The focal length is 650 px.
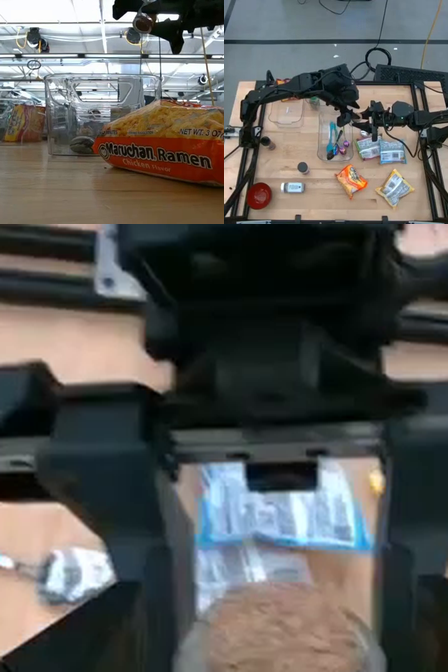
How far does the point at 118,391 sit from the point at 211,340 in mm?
25

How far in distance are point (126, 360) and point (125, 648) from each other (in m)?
0.436

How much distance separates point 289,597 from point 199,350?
0.223 feet

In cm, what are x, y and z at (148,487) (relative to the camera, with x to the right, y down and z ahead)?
(-1.7, 0.9, 14.5)

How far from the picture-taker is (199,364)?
156 millimetres

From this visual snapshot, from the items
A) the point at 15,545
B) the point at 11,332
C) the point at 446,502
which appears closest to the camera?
the point at 446,502

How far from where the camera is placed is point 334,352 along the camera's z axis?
0.503 feet

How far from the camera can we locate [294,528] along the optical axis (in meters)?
0.399

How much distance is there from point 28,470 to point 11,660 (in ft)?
0.365

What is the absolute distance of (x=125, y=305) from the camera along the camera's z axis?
0.524 meters

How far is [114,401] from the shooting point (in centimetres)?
15.5

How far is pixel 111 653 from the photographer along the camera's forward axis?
82mm

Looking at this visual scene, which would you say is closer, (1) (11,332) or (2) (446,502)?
(2) (446,502)

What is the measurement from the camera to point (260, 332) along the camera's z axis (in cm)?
15.3

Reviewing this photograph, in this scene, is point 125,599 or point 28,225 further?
point 28,225

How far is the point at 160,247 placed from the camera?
11.4cm

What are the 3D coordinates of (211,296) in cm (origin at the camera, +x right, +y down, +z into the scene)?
(-0.3, -3.3, 14.4)

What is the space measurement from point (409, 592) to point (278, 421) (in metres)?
0.051

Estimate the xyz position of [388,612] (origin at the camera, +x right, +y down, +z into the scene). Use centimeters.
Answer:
(3.5, 3.5, 13.6)

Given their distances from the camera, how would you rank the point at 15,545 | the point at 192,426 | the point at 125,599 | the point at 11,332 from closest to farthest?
the point at 125,599 < the point at 192,426 < the point at 15,545 < the point at 11,332

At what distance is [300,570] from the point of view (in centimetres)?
40.3

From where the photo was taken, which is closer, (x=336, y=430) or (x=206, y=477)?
(x=336, y=430)

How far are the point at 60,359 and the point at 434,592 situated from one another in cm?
43.9
